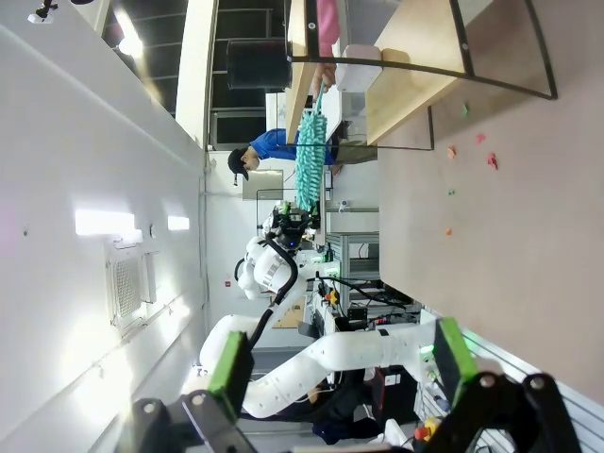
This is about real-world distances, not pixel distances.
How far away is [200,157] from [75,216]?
13.959 ft

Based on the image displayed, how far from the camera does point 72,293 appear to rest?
2130 mm

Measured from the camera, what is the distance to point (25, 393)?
1.420 metres

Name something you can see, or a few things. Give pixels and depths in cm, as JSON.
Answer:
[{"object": "shelf", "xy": [415, 67], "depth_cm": 31.9}]

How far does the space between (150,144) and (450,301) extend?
3.820 metres

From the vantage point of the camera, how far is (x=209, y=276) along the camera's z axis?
6.741m

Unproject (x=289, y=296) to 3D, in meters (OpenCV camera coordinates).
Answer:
(-0.017, 0.181, 1.017)

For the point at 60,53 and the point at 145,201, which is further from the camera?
the point at 145,201

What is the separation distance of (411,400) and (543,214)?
2.180 m

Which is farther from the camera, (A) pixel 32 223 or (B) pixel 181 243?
(B) pixel 181 243

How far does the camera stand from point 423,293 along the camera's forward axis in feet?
2.627

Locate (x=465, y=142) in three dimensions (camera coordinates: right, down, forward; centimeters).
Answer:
(32.5, -17.7, 58.3)

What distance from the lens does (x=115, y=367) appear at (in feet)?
8.893

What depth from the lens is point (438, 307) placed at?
2.356 ft

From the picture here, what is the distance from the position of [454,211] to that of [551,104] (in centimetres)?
32.5

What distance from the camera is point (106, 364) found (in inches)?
99.96

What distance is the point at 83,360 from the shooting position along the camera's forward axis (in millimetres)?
2191

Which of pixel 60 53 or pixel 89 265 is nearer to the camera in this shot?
pixel 60 53
